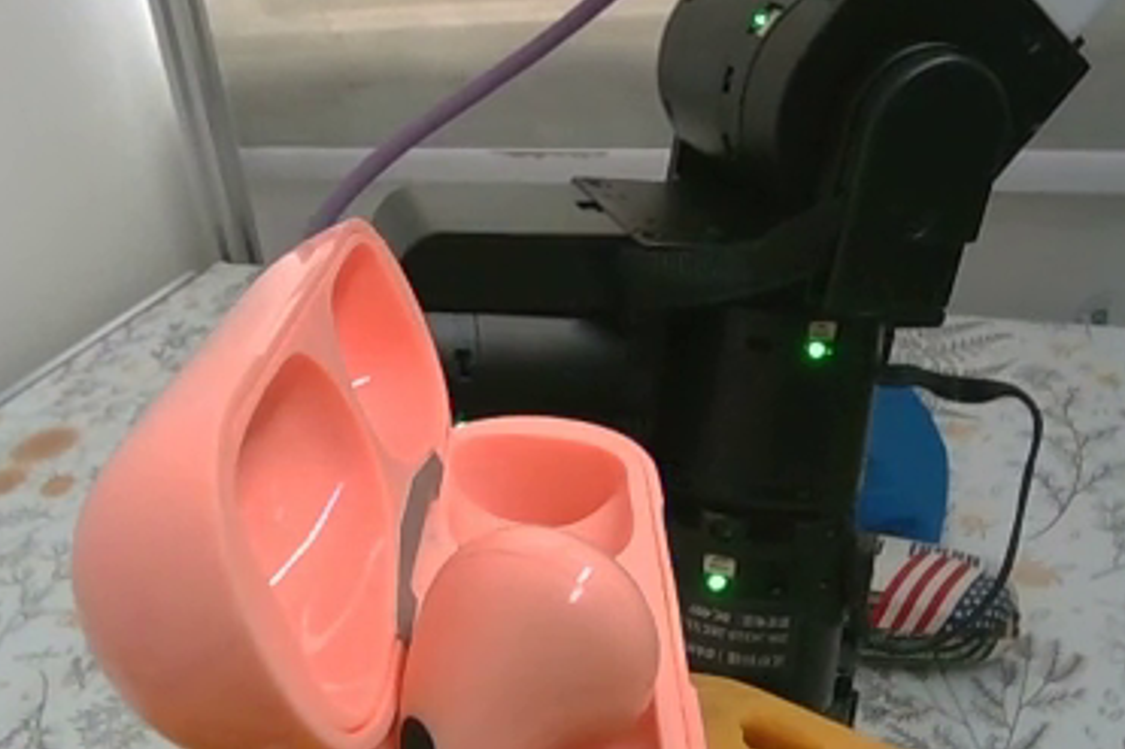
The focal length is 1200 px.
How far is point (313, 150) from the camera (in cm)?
99.8
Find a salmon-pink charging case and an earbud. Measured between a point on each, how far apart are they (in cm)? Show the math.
Salmon-pink charging case: pixel (210, 568), depth ~ 6.2 cm
Earbud: pixel (532, 653), depth ~ 6.9 cm
Gap across the image ~ 1.8 cm
Depth gap = 6.9 - 6.2 = 0.7 cm
Distance = sqrt(gap across the image**2 + depth gap**2) = sqrt(1.8**2 + 0.7**2) = 1.9 cm
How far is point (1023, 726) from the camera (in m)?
0.421
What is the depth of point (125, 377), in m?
0.785
